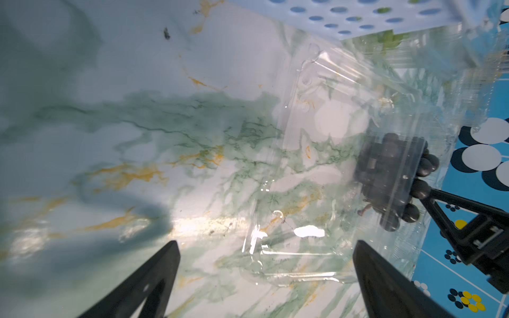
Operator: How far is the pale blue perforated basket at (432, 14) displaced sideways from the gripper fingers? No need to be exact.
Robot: Probably 8 centimeters right.
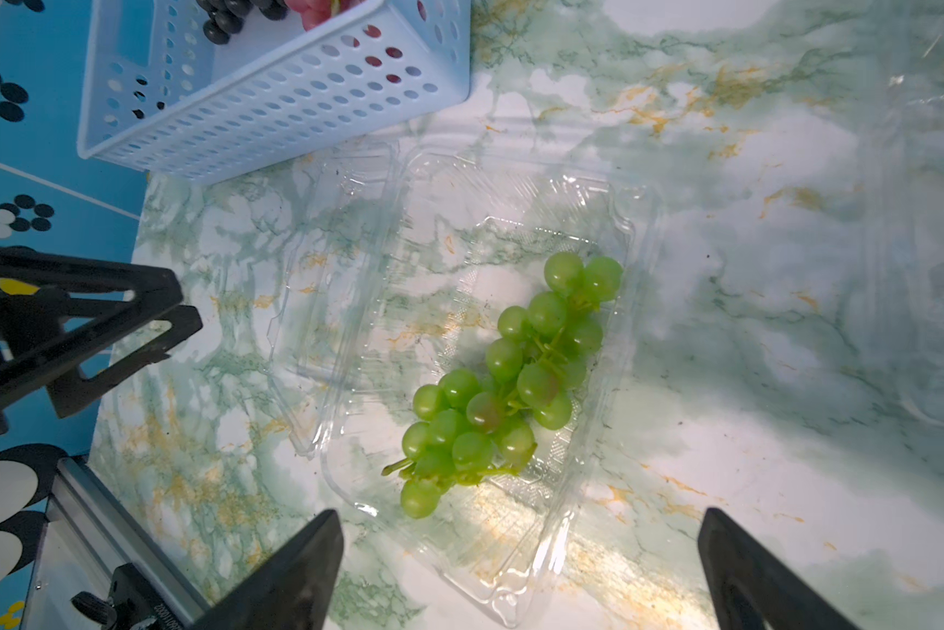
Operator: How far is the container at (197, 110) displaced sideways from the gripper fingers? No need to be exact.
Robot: Probably 21 centimeters left.
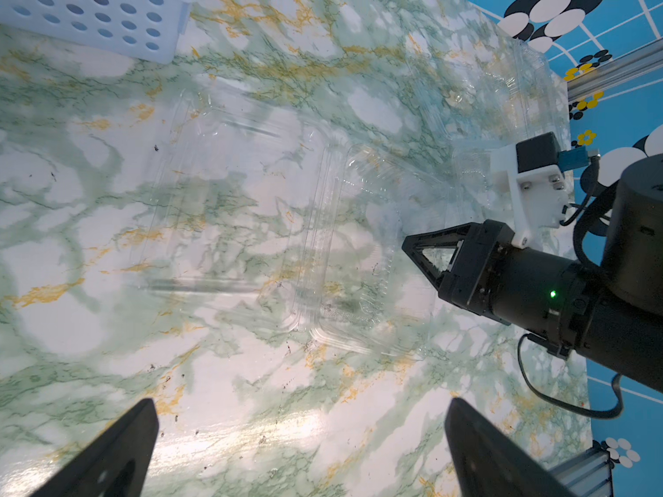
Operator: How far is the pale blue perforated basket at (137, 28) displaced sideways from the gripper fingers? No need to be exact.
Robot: Probably 11 centimeters left.
